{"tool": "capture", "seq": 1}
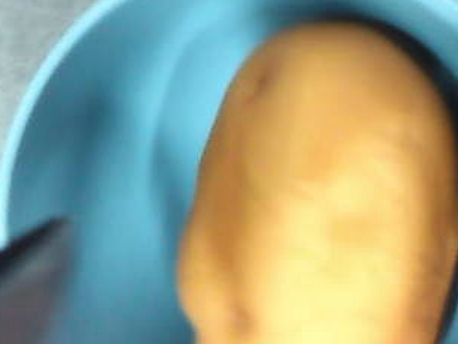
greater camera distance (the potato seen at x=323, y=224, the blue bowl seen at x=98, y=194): blue bowl
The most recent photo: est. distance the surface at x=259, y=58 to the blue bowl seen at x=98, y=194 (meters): 0.060
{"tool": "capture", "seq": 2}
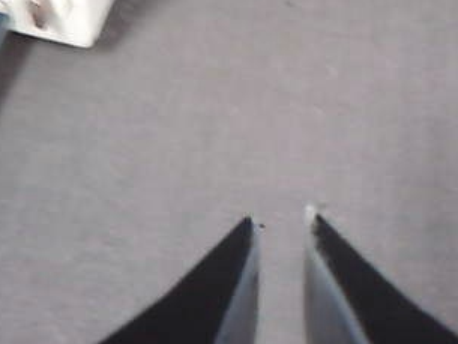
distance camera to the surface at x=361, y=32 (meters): 0.652
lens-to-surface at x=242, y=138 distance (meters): 0.577
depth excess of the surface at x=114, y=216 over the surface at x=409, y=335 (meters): 0.443
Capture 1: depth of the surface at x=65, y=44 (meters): 0.150
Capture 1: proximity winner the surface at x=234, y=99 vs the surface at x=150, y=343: surface at x=234, y=99
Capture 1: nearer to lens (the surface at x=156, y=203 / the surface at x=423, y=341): surface at x=423, y=341
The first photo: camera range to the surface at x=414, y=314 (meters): 0.140
